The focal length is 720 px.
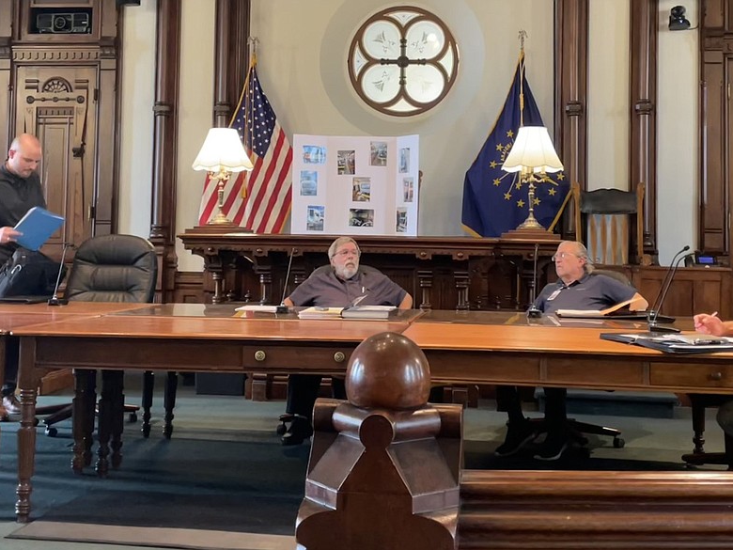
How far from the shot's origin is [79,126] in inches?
245

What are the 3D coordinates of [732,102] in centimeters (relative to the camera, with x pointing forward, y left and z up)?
(538, -282, 133)

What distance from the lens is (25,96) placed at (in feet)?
20.6

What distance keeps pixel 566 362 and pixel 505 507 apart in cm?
152

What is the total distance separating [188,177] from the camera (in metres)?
6.12

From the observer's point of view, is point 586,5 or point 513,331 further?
point 586,5

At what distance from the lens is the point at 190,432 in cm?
383

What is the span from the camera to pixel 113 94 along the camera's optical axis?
6177 mm

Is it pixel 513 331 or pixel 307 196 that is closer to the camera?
pixel 513 331

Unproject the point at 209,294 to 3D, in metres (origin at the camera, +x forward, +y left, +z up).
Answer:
(5.04, 1.07, -0.13)

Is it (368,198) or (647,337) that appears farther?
(368,198)

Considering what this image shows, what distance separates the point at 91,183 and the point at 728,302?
16.5ft

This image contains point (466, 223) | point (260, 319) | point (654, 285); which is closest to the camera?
point (260, 319)

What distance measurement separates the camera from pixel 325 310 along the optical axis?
302cm

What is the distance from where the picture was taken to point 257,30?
6164mm

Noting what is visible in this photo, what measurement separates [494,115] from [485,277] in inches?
72.3

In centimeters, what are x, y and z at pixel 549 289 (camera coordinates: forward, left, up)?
(370, -95, -7)

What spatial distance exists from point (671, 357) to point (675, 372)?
0.16ft

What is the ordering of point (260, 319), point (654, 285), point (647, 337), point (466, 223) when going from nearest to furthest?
point (647, 337)
point (260, 319)
point (654, 285)
point (466, 223)

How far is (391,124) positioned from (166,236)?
6.76 ft

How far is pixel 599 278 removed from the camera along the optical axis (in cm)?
357

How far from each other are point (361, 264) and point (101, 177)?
8.96 feet

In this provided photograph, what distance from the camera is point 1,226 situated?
13.3 ft
